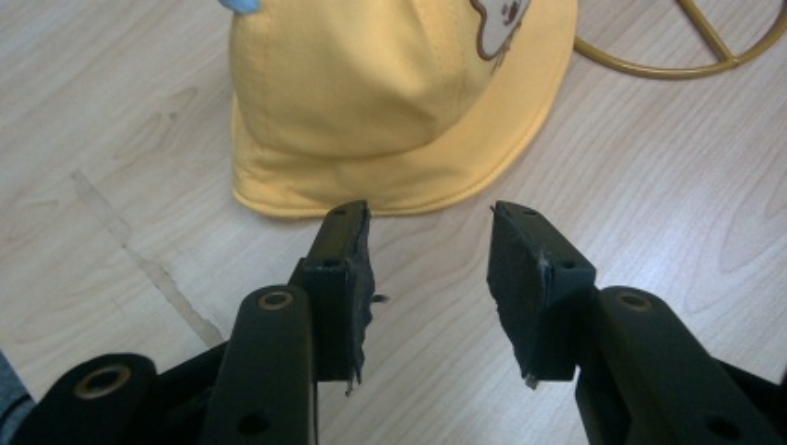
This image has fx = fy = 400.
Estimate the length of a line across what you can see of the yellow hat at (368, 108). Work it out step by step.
Real span ≈ 15.5 cm
Opposite edges: (234, 108), (548, 108)
Span in pixels = 548 - 234 = 314 px
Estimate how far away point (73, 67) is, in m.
0.249
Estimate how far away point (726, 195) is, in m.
0.205
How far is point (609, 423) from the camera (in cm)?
6.3
